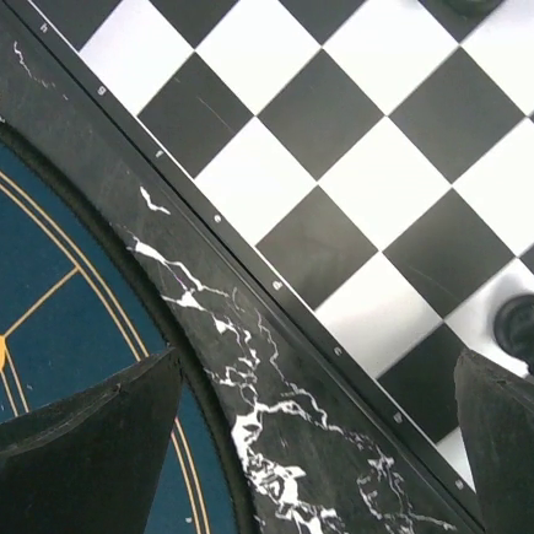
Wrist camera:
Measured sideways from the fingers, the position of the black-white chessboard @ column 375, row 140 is 0.02 metres right.
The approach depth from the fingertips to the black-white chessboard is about 0.08 metres.
